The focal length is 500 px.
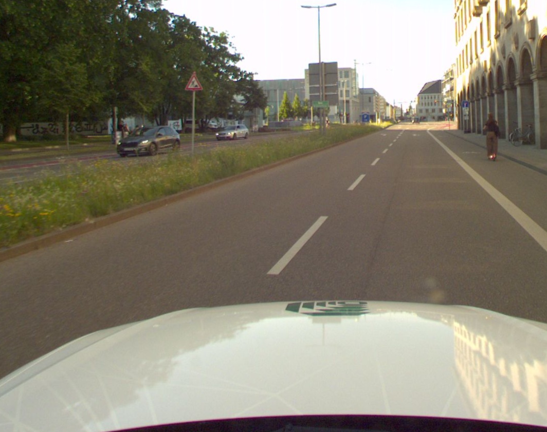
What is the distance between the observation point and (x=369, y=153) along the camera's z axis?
20965mm

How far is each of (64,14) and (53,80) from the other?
828 centimetres

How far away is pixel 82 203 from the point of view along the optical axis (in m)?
7.82

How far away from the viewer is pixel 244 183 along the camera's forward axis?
11.8m

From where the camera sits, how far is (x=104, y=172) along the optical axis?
31.9ft

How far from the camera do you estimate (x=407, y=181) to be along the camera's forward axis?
11876mm

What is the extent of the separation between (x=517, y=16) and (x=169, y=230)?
22845mm

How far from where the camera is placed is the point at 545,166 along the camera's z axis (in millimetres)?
13623

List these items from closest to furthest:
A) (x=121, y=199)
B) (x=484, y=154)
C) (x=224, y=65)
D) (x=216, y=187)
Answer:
(x=121, y=199), (x=216, y=187), (x=484, y=154), (x=224, y=65)

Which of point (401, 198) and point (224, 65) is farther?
point (224, 65)

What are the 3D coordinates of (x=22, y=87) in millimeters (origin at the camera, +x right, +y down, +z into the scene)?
(-16438, -8462, 33589)

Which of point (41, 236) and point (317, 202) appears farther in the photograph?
point (317, 202)

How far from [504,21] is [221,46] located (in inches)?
1843

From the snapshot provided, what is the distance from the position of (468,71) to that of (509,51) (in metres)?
21.1

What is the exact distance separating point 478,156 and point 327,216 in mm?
13501

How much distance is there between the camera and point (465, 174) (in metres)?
13.2

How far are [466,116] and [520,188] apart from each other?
3636 cm

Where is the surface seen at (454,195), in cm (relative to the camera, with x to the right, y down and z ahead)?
(354, -37, 957)

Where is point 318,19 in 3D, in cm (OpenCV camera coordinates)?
(284, -1220, 2988)

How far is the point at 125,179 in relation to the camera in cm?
1041

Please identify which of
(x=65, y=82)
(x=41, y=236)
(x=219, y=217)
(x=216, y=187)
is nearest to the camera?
(x=41, y=236)

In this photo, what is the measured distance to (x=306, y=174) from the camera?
1350 cm

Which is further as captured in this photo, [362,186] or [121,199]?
[362,186]
